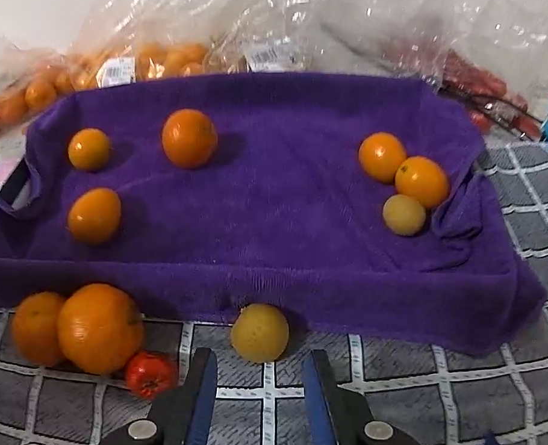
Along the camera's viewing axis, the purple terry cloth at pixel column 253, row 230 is 220 millimeters out.
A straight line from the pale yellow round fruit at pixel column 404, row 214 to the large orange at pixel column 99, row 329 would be 169 millimeters long.
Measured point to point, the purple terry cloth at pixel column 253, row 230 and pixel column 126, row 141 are 153 millimeters apart.
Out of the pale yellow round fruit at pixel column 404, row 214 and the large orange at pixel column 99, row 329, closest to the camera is the large orange.
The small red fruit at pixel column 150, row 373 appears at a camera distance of 148 millimeters.
